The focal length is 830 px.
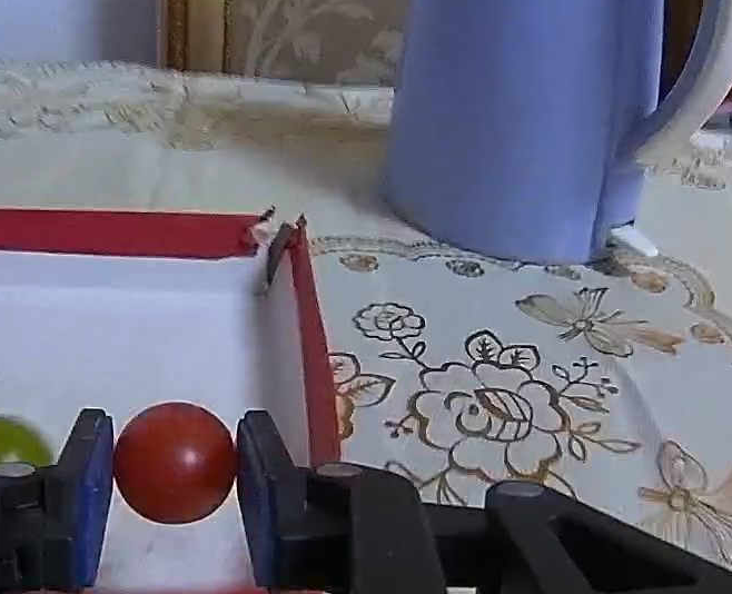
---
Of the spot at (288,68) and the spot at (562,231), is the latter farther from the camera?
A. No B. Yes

A. No

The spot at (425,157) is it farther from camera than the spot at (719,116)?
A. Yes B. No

B. No

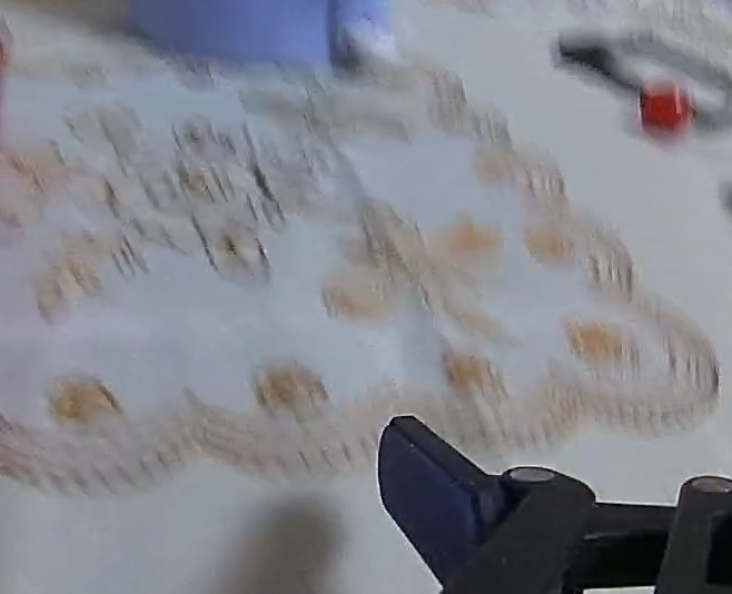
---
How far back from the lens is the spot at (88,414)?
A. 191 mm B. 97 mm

A. 191 mm

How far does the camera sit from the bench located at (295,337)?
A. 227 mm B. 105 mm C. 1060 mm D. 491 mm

A. 227 mm

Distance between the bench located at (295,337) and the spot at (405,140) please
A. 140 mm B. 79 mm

A. 140 mm

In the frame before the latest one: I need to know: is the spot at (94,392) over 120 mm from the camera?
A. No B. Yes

B. Yes

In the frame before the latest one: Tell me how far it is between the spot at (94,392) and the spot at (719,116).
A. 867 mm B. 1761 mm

A. 867 mm

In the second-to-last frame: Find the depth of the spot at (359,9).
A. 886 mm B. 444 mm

A. 886 mm

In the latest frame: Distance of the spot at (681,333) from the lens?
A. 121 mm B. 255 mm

B. 255 mm

